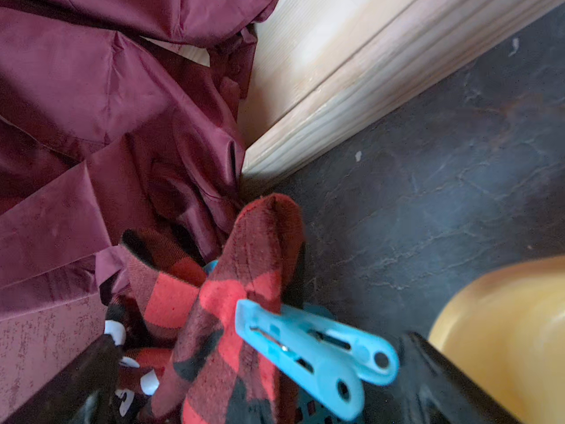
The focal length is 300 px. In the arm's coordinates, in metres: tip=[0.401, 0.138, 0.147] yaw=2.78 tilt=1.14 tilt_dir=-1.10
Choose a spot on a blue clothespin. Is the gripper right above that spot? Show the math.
Blue clothespin: pixel (326, 353)
Spot straight below the gripper: (278, 347)
Offset right in the image ~ 0.018 m
Offset up in the image ~ 0.003 m
Image right, in the arm's axes = (cos(yaw), sin(yaw)) = (cos(2.78), sin(2.78)) = (-0.935, 0.354)
Image up, in the arm's axes = (-sin(yaw), cos(yaw)) = (-0.354, -0.935)
Move = offset right * image right + offset up * image up = 0.018 * (-0.935, 0.354) + 0.003 * (-0.354, -0.935) = (-0.018, 0.004) m
Target = tip + move = (0.401, 0.138) + (-0.018, 0.004) = (0.383, 0.142) m
Distance to move = sqrt((-0.018)**2 + 0.004**2) = 0.018 m
Lined up (within 0.02 m)? 0.018 < 0.02, so yes
